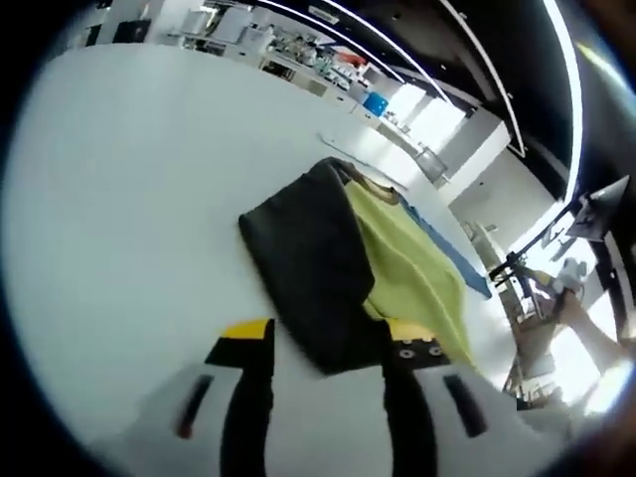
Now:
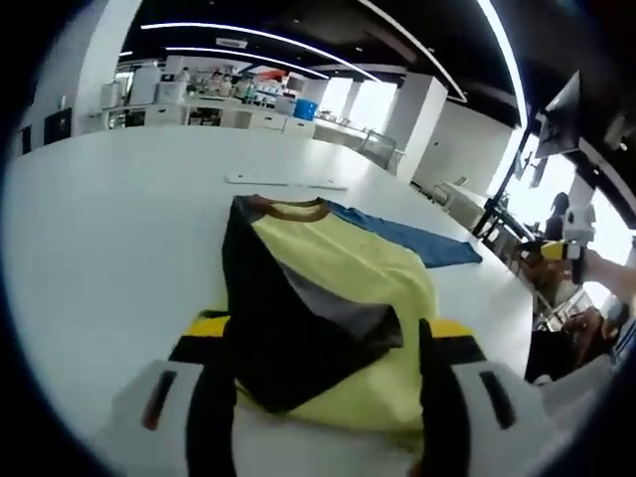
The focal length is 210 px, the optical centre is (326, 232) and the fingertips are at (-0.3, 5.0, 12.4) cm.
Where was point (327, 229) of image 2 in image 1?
[395, 214]
